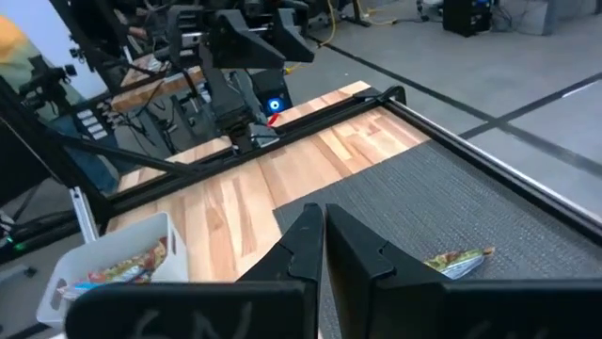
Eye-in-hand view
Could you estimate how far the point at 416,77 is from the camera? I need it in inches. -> About 107.6 in
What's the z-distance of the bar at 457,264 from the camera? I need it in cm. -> About 38.1 cm
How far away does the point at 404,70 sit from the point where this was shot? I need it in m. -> About 2.923 m
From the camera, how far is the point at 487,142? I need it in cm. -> About 183.6 cm
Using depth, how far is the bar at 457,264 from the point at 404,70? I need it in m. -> About 2.867 m
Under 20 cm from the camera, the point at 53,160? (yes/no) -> No
